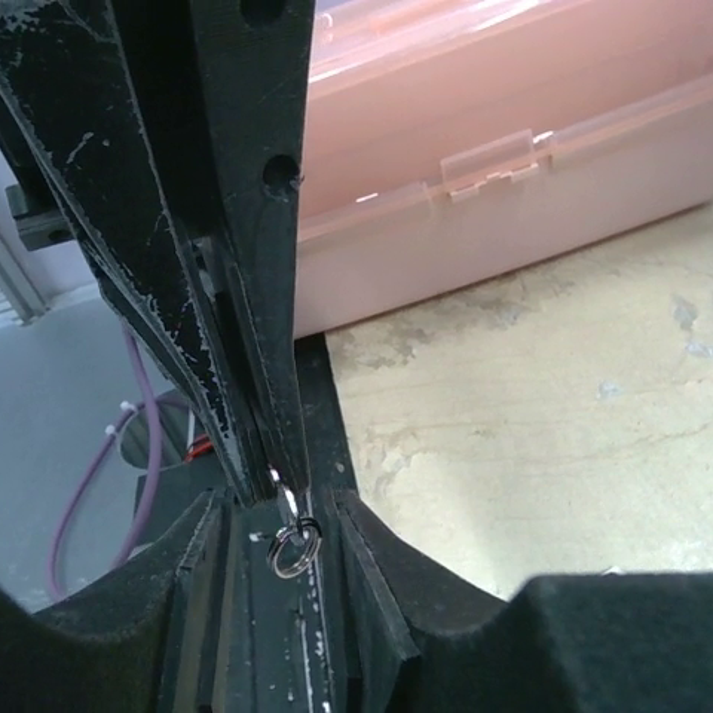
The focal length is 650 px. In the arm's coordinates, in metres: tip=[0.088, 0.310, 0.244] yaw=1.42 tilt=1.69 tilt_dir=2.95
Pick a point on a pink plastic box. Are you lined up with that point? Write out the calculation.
Pink plastic box: pixel (523, 119)
Spot straight below the gripper: (290, 500)
Error right in the image ≈ 0.152 m
Error up in the image ≈ 0.370 m
Image right, in the arm's axes = (cos(yaw), sin(yaw)) = (cos(1.42), sin(1.42)) = (0.150, 0.989)
Image up, in the arm's axes = (-sin(yaw), cos(yaw)) = (-0.989, 0.150)
Move = error right × image right + error up × image up = 0.152 × (0.150, 0.989) + 0.370 × (-0.989, 0.150) = (-0.343, 0.206) m
New position = tip + move = (0.088, 0.310) + (-0.343, 0.206) = (-0.255, 0.516) m
Distance to move = √((-0.343)² + 0.206²) = 0.400 m
Lined up (within 0.02 m)? 0.400 ≥ 0.02, so no
